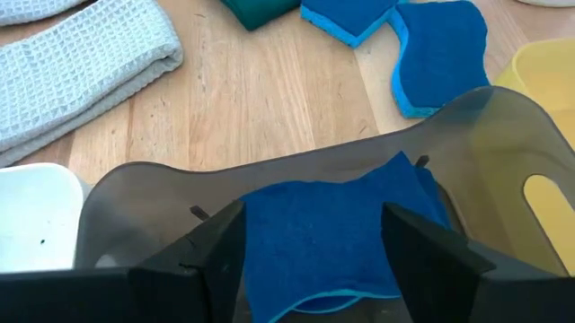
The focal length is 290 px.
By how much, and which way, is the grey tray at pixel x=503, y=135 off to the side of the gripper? 0.092 m to the right.
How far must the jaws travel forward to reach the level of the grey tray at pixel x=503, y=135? 0.038 m.
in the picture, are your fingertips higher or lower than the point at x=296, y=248 Higher.
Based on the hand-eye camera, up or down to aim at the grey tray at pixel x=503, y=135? Up.
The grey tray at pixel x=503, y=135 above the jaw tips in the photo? Yes.
